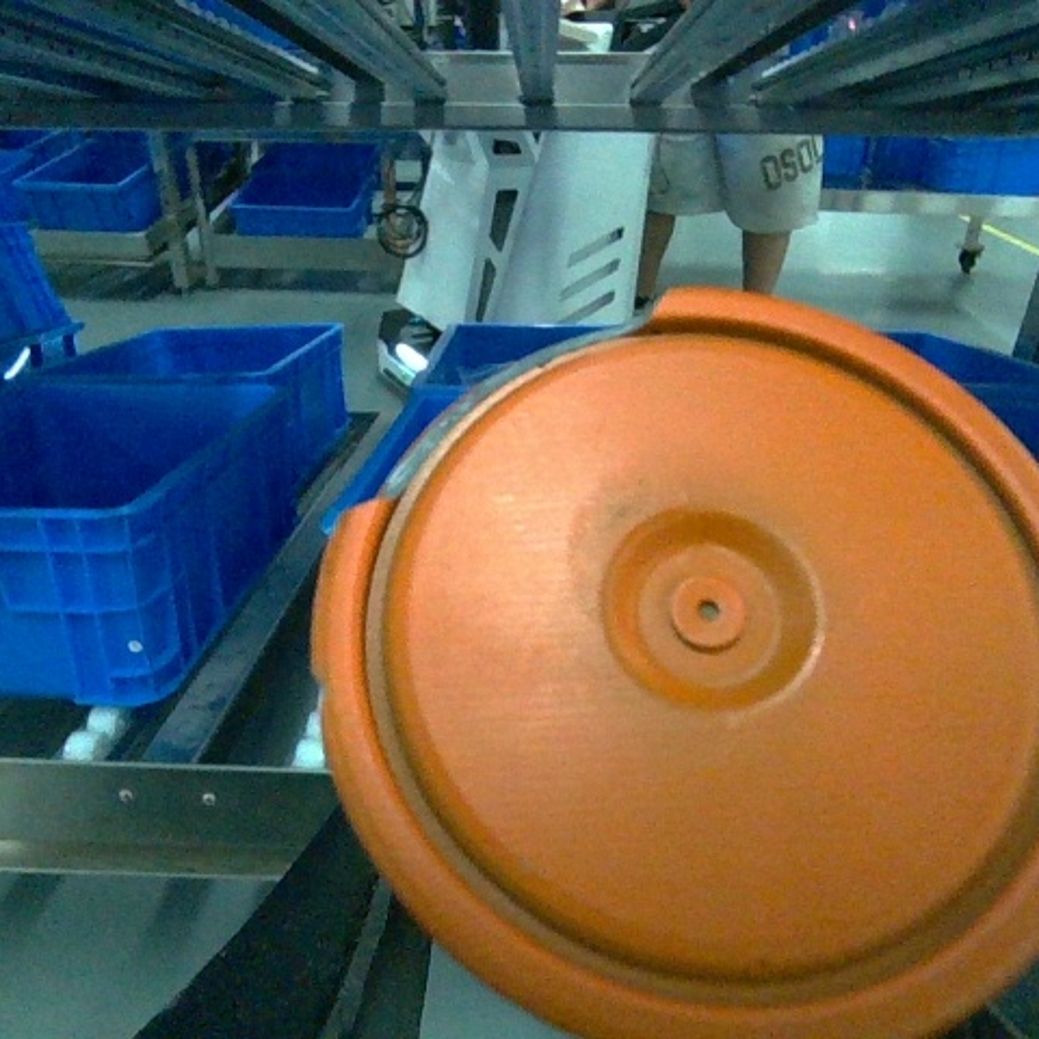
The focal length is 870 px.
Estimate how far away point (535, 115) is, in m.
1.153
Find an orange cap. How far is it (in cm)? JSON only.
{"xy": [719, 659], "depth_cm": 7.2}
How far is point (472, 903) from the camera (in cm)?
7.0
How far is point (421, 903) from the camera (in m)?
0.070
